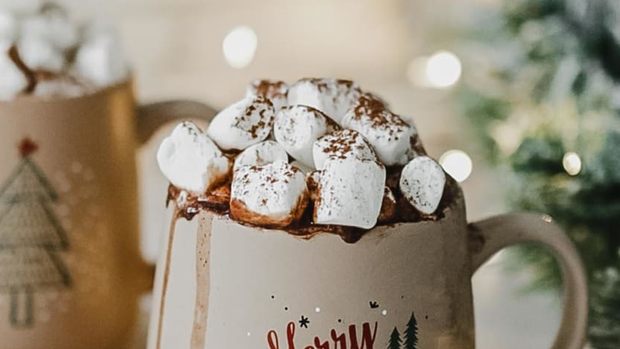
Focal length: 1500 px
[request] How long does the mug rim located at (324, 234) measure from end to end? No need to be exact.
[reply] 0.08 metres
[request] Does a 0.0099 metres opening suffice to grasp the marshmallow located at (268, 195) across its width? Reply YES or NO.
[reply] NO
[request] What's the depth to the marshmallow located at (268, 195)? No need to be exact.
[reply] 0.39 metres
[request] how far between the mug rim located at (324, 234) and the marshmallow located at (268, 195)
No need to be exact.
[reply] 0.02 metres
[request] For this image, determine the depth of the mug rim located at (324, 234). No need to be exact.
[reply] 0.40 metres
